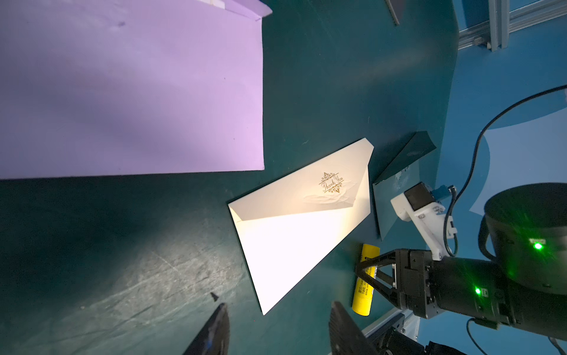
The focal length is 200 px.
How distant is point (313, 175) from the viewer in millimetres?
210

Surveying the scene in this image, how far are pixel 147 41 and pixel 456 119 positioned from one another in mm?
723

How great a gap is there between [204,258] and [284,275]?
89 millimetres

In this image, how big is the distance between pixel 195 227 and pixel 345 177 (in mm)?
183

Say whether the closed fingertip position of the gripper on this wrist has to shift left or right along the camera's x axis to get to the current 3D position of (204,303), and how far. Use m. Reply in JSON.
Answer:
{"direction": "left", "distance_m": 0.057}

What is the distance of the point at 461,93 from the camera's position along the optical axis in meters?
0.548

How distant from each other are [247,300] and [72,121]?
16.2 centimetres

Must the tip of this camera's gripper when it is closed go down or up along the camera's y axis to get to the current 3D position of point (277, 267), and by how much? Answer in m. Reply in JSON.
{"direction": "down", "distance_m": 0.020}

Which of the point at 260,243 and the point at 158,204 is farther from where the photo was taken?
the point at 260,243

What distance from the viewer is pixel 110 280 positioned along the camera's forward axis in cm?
11.1

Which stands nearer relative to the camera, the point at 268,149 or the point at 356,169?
the point at 268,149

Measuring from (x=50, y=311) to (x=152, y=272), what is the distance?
0.044 metres

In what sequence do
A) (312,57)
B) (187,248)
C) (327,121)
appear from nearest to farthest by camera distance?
(187,248), (312,57), (327,121)

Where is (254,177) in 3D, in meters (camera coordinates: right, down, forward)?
(-0.022, -0.009, 0.165)

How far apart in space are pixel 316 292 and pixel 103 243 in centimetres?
21.2

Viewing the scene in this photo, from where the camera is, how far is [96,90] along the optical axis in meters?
0.098

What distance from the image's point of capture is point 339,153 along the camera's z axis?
237 millimetres

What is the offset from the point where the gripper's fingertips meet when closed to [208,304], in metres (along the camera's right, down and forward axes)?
(-0.055, 0.032, 0.056)

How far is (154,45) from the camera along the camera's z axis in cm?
11.1

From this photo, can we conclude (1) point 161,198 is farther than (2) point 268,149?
No

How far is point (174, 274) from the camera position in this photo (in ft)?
0.435

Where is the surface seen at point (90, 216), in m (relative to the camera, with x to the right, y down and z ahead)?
(-0.098, 0.013, 0.103)

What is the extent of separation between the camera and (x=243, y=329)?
0.176 meters

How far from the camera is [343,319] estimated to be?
0.256ft

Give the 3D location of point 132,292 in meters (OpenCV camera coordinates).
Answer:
(-0.088, 0.058, 0.118)

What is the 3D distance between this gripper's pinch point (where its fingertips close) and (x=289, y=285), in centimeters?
12.0

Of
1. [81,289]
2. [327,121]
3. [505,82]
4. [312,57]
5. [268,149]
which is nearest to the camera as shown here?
[81,289]
